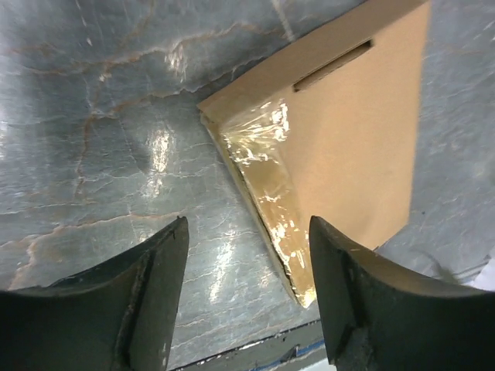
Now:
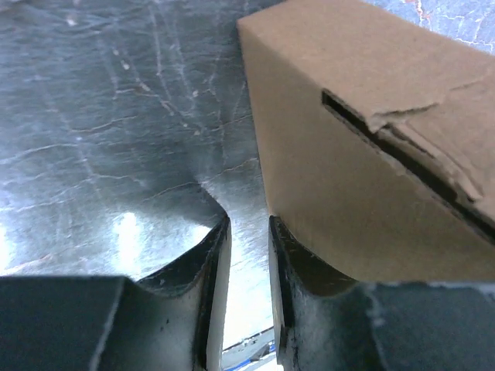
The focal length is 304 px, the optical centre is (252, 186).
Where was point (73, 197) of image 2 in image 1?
[204, 173]
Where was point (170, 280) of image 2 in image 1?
on the gripper
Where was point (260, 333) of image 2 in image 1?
[289, 330]
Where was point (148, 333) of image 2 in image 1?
on the gripper
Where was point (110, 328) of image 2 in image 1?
on the gripper
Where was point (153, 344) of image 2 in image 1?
on the gripper
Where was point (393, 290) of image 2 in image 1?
on the gripper
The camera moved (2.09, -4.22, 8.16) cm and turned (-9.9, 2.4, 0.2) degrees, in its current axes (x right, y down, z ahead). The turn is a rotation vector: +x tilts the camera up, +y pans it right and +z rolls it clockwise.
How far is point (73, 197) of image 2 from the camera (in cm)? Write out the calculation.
Match in image 1: (204, 173)
Lens distortion: small
Corrected for the turn = (204, 173) rotated by (9.9, -2.4, -0.2) degrees = (189, 119)
Disparity in x = 189 - 73 = 116 px
Pixels from centre = 189 - 252 = -63 px
Depth = (focal length * move right - pixels from centre * move ahead) / disparity = (304 * 2.09 - (-63) * 8.16) / 116 = (635.36 - (-514.08)) / 116 = 1149.44 / 116 = 9.9 cm
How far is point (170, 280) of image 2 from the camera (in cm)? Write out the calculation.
Match in image 1: it moves with the camera, so can't triangulate
Depth by eye ~ 7.6 cm
